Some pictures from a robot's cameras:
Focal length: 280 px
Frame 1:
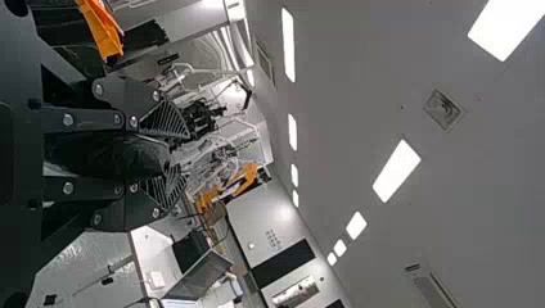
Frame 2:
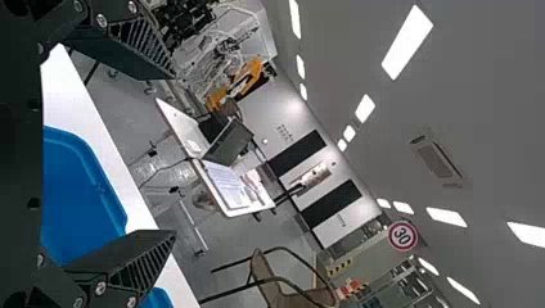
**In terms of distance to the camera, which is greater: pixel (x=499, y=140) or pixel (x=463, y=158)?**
Pixel (x=463, y=158) is further.

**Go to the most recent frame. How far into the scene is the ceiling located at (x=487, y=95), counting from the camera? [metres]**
About 2.42 meters.

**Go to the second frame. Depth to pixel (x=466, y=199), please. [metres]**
Estimated at 3.85 meters.

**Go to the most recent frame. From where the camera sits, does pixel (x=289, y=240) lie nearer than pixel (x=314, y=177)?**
yes

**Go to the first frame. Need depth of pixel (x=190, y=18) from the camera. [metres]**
The depth is 4.77 meters.

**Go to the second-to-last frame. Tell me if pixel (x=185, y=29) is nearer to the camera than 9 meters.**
yes

